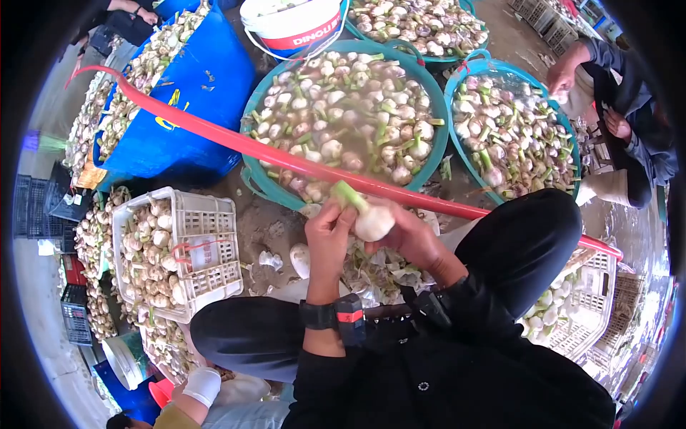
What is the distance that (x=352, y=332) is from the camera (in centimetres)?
26.6

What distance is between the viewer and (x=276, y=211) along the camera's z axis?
0.677 metres

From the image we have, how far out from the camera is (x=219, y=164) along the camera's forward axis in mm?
630

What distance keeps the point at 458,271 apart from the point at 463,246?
80 mm

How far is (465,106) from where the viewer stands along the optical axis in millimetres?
473

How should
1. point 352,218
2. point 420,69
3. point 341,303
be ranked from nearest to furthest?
point 341,303 < point 352,218 < point 420,69

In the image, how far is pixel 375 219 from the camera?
277 mm

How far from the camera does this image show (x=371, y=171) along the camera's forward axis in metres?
0.503

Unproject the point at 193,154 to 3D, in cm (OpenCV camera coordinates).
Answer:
(-45.1, -21.1, 49.8)

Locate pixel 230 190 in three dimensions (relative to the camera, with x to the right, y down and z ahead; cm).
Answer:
(-42.4, -13.2, 69.9)

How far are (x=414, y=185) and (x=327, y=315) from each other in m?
0.338

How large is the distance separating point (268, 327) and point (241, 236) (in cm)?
44.2

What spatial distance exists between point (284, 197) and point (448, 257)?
0.380 meters

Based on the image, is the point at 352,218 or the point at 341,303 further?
the point at 352,218

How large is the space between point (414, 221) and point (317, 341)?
211 millimetres

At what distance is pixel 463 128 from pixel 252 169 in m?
0.561

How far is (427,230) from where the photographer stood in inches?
10.89

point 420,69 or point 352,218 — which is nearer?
point 352,218

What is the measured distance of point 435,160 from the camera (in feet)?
1.535

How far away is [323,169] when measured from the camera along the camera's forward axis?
14.32 inches

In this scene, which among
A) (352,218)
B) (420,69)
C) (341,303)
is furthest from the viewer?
(420,69)

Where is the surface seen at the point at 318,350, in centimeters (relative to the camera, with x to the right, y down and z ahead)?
(-4.3, 17.6, 27.9)
